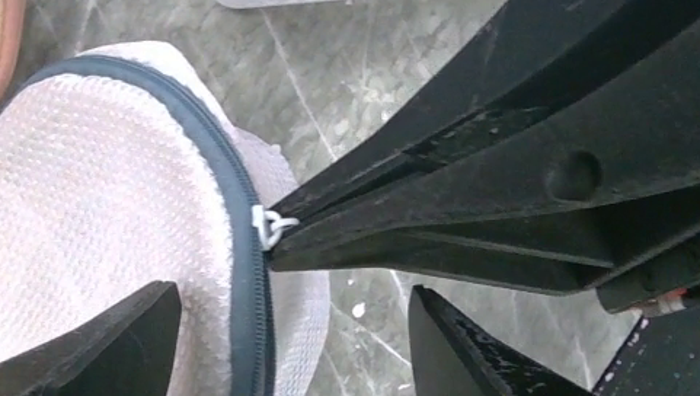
depth at the spot at (67, 179): 17.0 cm.
depth at the laundry bag at (98, 211): 16.3 cm.
lens-to-spot at (134, 198) distance: 15.6 cm.
the spot at (187, 26) camera range: 33.0 cm.
Distance (the spot at (134, 198), the laundry bag at (98, 211)): 1.4 cm.
measured depth of the spot at (379, 114): 35.2 cm.
